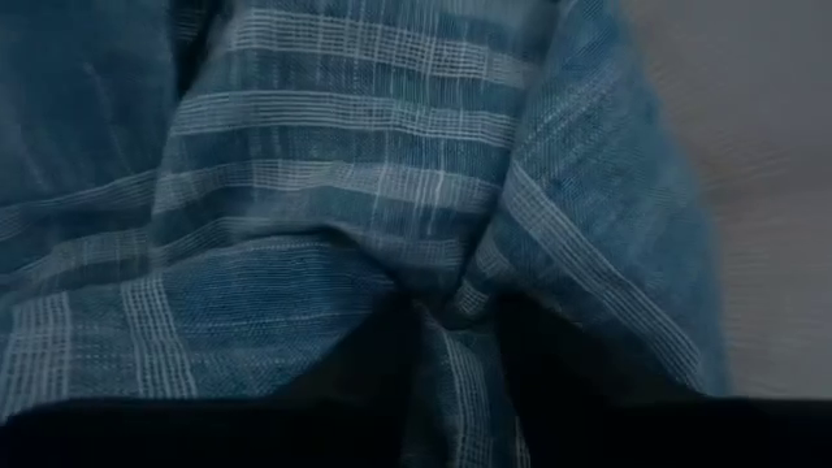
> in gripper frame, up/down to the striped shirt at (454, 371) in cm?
It's 0.2cm down.
